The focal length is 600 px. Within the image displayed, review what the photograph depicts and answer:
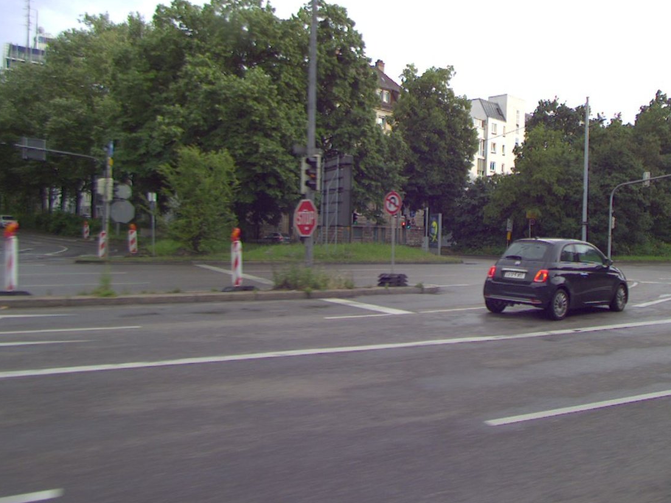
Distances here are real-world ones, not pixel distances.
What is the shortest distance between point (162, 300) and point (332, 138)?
31.1 m

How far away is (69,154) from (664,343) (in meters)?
58.7

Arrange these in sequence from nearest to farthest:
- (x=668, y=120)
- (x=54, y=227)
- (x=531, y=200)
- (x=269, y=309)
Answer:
(x=269, y=309) < (x=531, y=200) < (x=668, y=120) < (x=54, y=227)

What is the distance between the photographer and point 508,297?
34.0 ft

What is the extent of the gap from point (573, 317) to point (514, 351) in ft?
10.7

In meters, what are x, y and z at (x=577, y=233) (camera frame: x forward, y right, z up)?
(45.26, 19.07, 1.39)

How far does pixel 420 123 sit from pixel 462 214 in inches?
344

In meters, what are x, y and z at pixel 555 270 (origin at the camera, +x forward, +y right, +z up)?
(10.74, 4.09, -0.35)

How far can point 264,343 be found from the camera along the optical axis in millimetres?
7567

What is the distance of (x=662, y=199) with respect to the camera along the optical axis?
50.5m

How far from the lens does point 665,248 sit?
49.0m

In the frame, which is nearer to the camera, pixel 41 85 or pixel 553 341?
pixel 553 341

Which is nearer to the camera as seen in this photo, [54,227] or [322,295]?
[322,295]

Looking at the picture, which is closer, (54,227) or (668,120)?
(668,120)

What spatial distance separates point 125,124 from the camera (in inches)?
1739

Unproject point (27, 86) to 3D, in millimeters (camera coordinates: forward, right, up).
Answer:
(74099, -35150, 18385)

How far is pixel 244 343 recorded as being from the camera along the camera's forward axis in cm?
756

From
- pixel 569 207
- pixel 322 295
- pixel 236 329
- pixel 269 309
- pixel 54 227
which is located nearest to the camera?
pixel 236 329

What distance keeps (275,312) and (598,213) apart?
132ft

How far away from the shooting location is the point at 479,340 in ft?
26.0

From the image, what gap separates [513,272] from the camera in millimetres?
10408

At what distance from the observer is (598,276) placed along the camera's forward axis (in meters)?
11.6

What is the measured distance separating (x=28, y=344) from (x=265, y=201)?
3543cm
